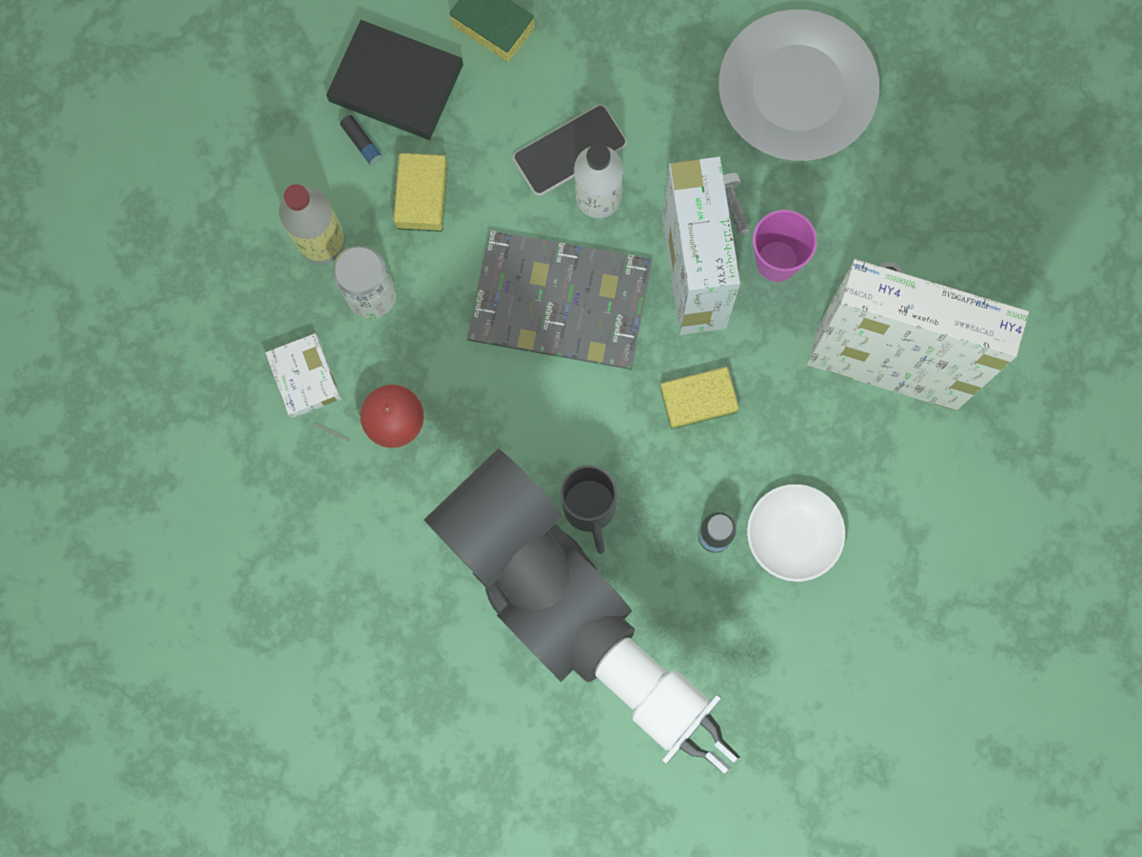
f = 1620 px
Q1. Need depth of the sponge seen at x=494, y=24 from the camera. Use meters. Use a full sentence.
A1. The camera is separated from the sponge seen at x=494, y=24 by 2.17 m.

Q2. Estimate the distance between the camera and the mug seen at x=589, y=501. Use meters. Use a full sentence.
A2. The camera is separated from the mug seen at x=589, y=501 by 2.08 m.

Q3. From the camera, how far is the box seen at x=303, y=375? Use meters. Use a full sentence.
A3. By my estimate, the box seen at x=303, y=375 is 2.10 m from the camera.

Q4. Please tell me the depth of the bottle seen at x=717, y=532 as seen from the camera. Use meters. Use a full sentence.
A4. From the viewpoint of this photo, the bottle seen at x=717, y=532 is 1.98 m away.

